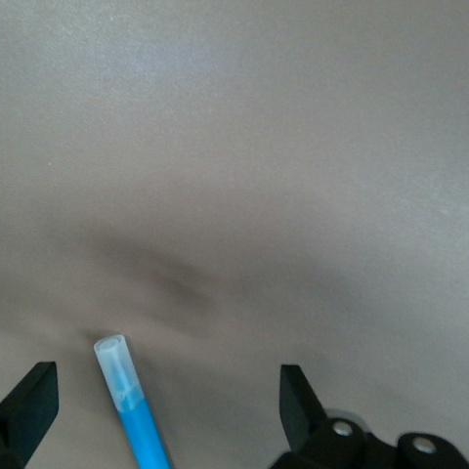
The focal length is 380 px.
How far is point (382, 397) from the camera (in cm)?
19.9
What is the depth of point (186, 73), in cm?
16.1
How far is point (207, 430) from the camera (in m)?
0.20
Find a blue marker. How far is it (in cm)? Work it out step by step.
Location: (111, 352)
Edge pixels: (117, 410), (146, 400)
Apparent size = √((146 - 117)² + (410 - 400)²) = 31 px
Actual size ≈ 1.5 cm
Distance from the camera = focal length · actual size / apparent size = 380 · 1.5 / 31 = 18.4 cm
